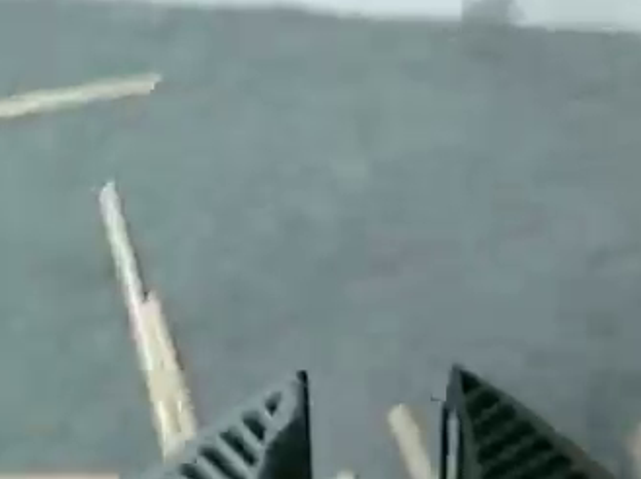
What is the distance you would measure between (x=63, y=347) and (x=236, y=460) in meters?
0.29

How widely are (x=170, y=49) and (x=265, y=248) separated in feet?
0.47

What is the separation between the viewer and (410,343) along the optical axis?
1.218ft

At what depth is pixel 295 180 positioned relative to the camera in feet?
1.39

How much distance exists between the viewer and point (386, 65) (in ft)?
1.51

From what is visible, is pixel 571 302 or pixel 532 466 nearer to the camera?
pixel 532 466

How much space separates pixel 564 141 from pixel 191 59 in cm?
19.9

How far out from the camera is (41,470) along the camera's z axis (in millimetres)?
347

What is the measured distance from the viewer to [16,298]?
39.1cm

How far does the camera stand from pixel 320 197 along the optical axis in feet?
1.37

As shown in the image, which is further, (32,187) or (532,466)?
(32,187)

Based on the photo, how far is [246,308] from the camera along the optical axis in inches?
15.09

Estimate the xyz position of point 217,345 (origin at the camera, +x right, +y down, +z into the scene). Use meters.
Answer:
(-0.043, 0.045, 0.374)

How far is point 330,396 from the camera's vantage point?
1.179ft

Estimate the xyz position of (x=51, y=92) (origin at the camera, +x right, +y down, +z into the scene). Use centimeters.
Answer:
(-13.9, -7.7, 47.4)

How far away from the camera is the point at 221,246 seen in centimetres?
40.2

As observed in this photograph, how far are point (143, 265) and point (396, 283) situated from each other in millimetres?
113

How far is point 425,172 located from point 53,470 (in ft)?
0.69

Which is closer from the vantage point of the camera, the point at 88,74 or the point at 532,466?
the point at 532,466

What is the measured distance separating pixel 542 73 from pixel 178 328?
23.1 cm

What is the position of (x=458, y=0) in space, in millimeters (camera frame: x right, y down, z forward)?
(86, -149, 545)
